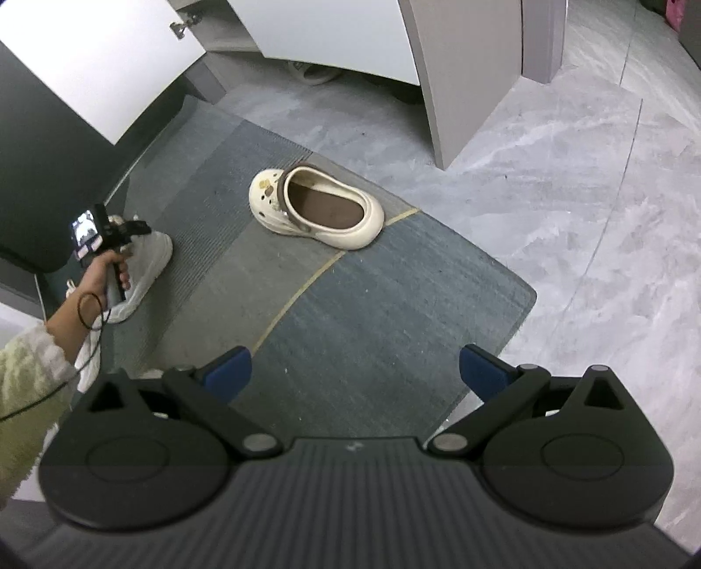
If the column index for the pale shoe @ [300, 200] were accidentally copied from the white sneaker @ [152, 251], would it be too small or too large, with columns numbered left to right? too small
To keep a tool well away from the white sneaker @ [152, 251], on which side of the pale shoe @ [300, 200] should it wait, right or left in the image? right
